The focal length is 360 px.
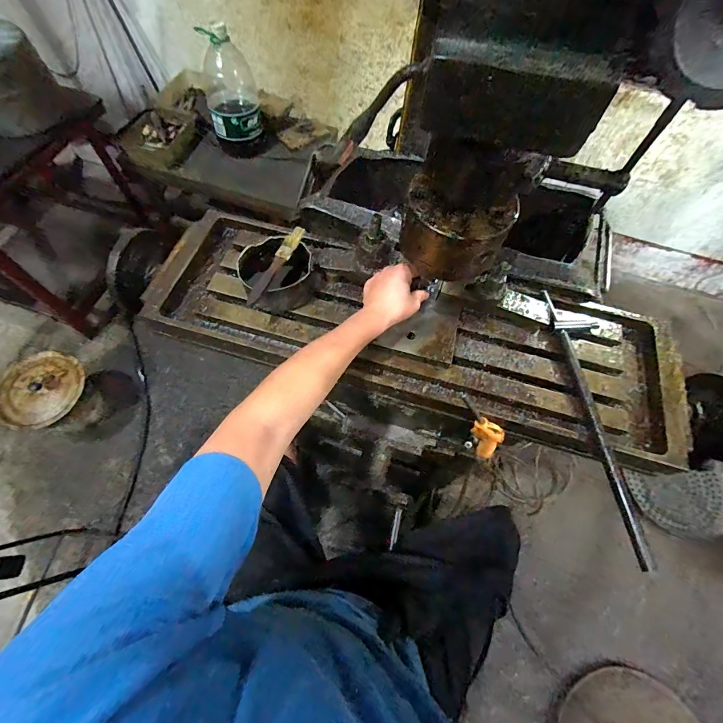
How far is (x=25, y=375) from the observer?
43.39 inches

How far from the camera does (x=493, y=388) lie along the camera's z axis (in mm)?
517

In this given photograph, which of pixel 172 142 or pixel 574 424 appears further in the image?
pixel 172 142

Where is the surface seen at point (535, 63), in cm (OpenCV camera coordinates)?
(11.1, -19.1, 22.8)

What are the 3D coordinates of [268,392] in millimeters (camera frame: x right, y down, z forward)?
(-94, 30, 355)

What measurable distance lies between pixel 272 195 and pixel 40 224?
1.28m

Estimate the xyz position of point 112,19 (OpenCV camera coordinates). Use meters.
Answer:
(-1.052, -1.446, 1.433)

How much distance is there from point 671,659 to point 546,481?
620 mm

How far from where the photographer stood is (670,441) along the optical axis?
1.667 ft

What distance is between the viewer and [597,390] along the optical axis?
20.93 inches

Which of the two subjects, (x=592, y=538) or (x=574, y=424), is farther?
(x=592, y=538)

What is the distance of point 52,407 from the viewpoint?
1.05m

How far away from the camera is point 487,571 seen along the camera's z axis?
0.59 metres

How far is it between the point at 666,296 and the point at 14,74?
2.52 metres

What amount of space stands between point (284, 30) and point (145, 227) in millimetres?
1034

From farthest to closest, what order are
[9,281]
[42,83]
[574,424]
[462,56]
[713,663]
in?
[9,281] → [713,663] → [42,83] → [574,424] → [462,56]

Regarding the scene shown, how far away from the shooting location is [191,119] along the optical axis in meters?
1.34

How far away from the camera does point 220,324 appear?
548 millimetres

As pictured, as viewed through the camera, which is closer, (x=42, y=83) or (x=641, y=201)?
(x=42, y=83)

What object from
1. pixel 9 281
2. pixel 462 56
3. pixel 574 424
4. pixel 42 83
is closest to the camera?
pixel 462 56

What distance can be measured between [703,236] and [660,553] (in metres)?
1.27

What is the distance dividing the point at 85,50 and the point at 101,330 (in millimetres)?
1181

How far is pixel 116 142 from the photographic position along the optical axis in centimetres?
134.9
